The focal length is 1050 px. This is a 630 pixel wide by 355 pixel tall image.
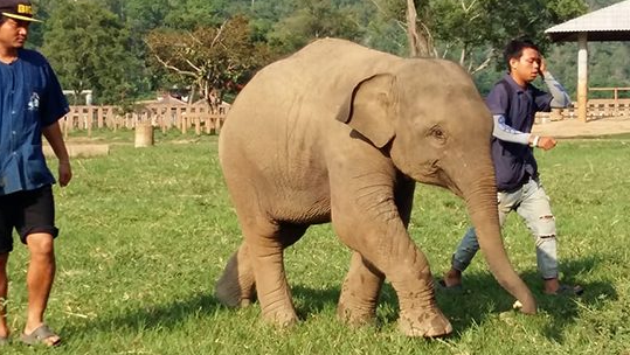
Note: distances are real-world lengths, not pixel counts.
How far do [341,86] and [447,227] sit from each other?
615 cm

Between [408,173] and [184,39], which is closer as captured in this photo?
[408,173]

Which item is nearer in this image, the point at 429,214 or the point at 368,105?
the point at 368,105

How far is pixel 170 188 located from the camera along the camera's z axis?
1666cm

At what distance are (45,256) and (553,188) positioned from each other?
1116 cm

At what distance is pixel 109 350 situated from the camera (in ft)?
20.1

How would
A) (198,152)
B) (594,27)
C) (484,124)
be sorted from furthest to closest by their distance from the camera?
(594,27) > (198,152) > (484,124)

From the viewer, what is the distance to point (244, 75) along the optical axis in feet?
182

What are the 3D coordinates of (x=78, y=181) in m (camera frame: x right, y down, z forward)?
(-3.90, 0.07, 17.40)

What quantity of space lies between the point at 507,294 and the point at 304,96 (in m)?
2.48

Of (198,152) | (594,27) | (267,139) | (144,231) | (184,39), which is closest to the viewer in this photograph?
(267,139)

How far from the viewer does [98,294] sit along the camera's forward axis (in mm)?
8035

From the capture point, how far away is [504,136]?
24.9 ft

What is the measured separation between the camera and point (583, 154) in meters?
24.7

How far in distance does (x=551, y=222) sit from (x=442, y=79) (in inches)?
108

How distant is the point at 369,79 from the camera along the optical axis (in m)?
6.01

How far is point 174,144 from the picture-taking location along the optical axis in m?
33.0

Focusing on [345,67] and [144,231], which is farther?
[144,231]

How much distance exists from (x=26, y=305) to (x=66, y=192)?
8.42 m

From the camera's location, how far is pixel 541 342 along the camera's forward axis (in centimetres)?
604

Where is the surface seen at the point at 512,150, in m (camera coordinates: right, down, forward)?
(1.50, -0.21, 8.03)

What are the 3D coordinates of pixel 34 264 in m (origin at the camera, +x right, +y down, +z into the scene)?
(-1.64, 0.51, 6.16)

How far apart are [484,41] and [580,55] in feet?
64.7
